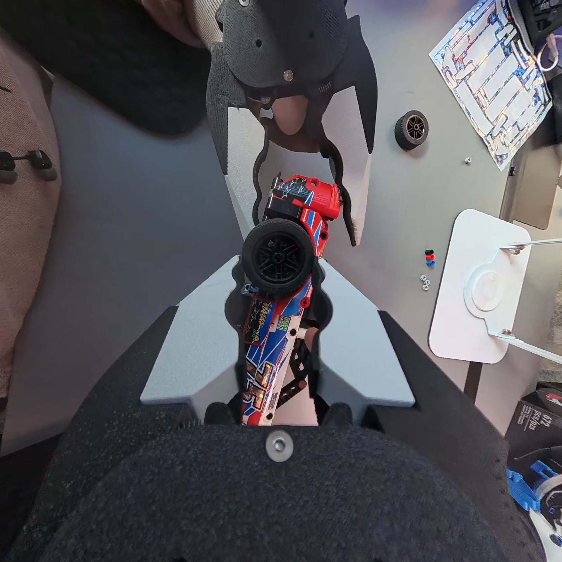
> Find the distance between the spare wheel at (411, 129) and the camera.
30.3 centimetres
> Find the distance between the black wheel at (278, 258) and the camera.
14.1 centimetres
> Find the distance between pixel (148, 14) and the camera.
21.2 centimetres
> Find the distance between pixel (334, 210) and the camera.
15.7 centimetres
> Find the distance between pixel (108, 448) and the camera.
5.2 centimetres
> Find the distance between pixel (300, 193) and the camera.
15.3 centimetres
